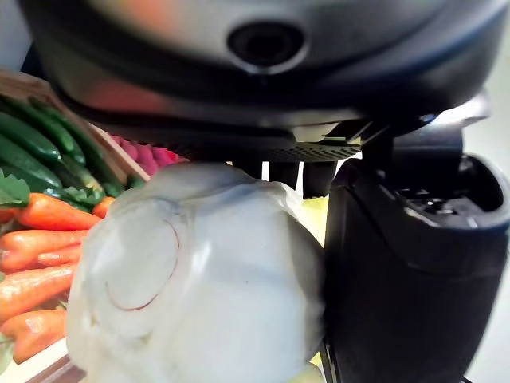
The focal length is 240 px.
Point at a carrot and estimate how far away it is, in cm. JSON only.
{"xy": [24, 289], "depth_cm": 22.4}
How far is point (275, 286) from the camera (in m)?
0.067
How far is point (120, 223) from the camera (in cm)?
7.4
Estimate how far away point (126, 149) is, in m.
0.579
